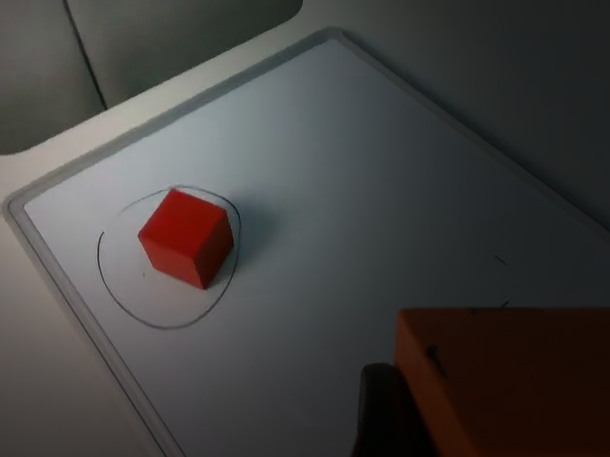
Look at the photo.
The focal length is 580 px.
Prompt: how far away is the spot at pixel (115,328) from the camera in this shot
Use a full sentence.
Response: From where the picture was taken, the spot at pixel (115,328) is about 45.3 cm away.

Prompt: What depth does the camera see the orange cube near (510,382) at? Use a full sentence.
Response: The camera sees the orange cube near (510,382) at a depth of 9.3 cm.

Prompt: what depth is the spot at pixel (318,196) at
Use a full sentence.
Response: The range from the camera to the spot at pixel (318,196) is 51.9 cm.

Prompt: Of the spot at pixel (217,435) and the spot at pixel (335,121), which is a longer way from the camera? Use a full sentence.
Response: When the spot at pixel (217,435) and the spot at pixel (335,121) are compared by camera distance, the farther is the spot at pixel (335,121).

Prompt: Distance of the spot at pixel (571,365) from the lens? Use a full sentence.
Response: In camera coordinates, the spot at pixel (571,365) has a depth of 9.8 cm.

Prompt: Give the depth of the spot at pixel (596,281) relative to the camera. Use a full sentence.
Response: The spot at pixel (596,281) is at a depth of 46.5 cm.

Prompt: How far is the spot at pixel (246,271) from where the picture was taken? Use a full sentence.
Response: Judging by eye, the spot at pixel (246,271) is 47.6 cm from the camera.

